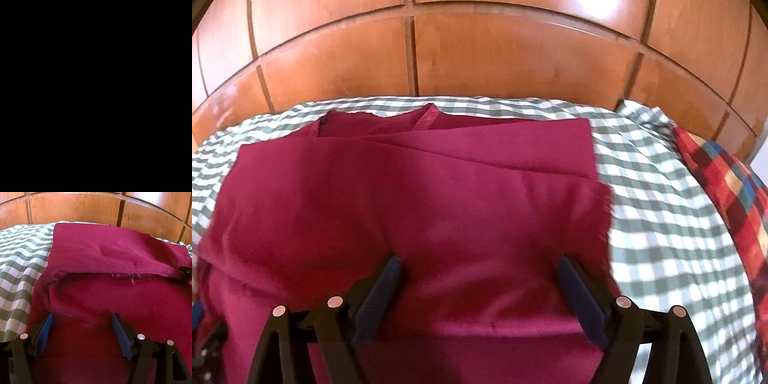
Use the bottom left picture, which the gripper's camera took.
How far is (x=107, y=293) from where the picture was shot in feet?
0.407

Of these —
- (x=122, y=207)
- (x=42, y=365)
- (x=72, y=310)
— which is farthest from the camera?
(x=122, y=207)

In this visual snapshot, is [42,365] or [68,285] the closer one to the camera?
[42,365]

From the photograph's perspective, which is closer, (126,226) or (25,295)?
(25,295)

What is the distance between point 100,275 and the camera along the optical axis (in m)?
0.139

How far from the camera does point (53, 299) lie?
0.353 ft

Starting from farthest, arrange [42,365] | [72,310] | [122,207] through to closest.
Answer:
1. [122,207]
2. [72,310]
3. [42,365]

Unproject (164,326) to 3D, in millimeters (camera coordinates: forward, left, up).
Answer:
(101, -79, -42)

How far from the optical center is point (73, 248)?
0.144 metres

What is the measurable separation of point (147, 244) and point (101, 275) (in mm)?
127

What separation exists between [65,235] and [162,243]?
0.196 meters

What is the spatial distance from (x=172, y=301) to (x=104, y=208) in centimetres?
40.8

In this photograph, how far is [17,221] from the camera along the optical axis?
1.066 feet

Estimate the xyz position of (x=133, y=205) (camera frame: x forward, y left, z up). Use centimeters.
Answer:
(33.6, -16.8, 34.0)

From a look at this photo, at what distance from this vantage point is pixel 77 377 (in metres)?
0.065

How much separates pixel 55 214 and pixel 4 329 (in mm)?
442

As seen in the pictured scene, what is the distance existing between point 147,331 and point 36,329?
0.341 feet

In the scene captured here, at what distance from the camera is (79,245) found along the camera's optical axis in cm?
15.0

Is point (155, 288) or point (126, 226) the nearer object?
point (155, 288)

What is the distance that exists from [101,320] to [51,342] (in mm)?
53

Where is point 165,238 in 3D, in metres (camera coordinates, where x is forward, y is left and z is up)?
(0.441, -0.374, 0.256)

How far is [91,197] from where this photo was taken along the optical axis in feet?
1.029

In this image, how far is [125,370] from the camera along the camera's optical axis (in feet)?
0.235
